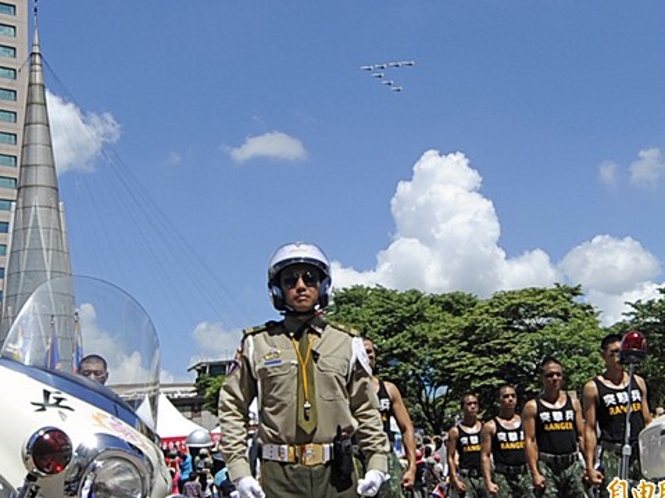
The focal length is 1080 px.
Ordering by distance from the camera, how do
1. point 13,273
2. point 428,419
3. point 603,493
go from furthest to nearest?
point 428,419 → point 13,273 → point 603,493

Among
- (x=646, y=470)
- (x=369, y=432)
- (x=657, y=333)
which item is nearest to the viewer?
(x=369, y=432)

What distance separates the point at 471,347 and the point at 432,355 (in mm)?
1963

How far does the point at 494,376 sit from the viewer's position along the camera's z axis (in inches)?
1906

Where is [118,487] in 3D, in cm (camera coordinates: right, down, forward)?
(-80, 89, 403)

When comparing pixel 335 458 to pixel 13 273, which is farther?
pixel 13 273

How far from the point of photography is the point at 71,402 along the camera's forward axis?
4447 mm

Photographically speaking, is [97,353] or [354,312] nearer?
[97,353]

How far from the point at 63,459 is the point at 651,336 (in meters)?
39.4

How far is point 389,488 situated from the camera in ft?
28.0

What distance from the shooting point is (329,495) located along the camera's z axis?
4729mm

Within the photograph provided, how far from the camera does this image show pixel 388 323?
54.6 m

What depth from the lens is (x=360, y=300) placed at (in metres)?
57.5

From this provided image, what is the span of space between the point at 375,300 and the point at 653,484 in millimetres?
50150

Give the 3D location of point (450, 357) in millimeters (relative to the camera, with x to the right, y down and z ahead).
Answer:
(5493, 5043, 50309)

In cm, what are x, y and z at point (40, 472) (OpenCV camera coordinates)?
(-105, 81, 387)

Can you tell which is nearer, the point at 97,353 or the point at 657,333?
the point at 97,353

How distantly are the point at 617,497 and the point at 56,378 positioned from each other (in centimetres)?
426

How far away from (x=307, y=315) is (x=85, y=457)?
4.33ft

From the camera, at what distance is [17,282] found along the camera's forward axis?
112 feet

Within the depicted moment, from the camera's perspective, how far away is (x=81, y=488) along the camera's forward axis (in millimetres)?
3961

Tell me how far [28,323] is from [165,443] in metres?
20.7

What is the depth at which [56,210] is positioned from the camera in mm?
36908
